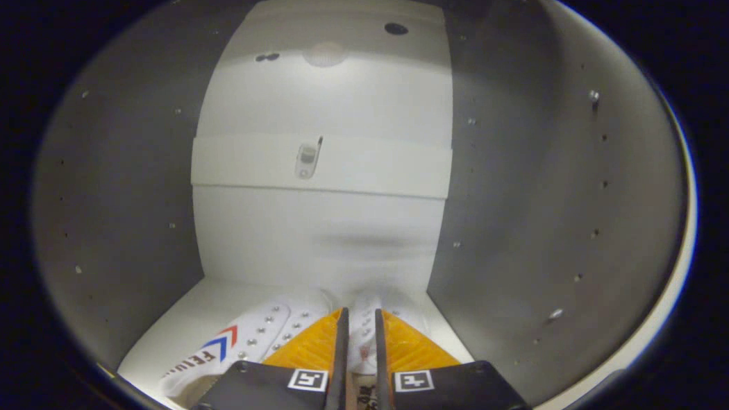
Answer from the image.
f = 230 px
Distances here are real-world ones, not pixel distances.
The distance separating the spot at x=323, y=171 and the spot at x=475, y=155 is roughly 163 millimeters.
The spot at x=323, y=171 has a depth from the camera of 250 millimeters.
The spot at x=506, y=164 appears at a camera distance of 155 millimeters.
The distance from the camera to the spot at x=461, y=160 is 230 millimeters.
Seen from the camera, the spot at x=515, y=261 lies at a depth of 134 millimeters.
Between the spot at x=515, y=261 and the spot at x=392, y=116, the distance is 213 millimeters.
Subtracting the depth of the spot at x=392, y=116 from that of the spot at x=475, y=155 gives -44 millimeters.
